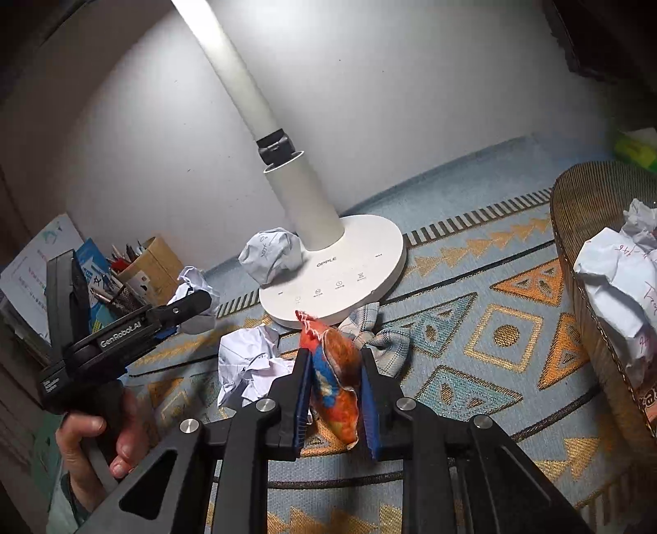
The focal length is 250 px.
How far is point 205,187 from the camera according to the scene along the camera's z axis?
0.293m

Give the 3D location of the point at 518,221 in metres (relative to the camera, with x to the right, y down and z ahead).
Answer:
(0.188, -0.070, 0.197)

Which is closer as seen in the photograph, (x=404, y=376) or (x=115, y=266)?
(x=404, y=376)

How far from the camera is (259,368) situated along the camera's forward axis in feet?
0.511

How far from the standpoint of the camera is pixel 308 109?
237 millimetres

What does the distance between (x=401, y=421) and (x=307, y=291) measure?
0.551 feet

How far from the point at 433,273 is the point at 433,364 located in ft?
0.279

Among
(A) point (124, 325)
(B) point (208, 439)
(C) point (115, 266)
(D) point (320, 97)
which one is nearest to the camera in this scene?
(B) point (208, 439)

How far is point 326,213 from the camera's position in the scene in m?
0.252

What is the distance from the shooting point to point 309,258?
266 mm

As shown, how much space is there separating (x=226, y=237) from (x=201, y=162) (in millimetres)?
118

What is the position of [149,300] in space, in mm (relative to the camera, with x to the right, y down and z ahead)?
(-259, 14, 294)

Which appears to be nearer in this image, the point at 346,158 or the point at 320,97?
the point at 320,97

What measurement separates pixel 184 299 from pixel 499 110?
42.4 centimetres

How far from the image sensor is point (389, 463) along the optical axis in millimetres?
114

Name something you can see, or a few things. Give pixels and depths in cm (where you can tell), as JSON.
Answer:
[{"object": "basket", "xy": [583, 230]}, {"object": "grey checked cloth", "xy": [386, 345], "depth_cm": 15.6}]

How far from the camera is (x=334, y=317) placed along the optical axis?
0.197m

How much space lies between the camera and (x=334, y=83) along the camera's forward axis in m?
0.217
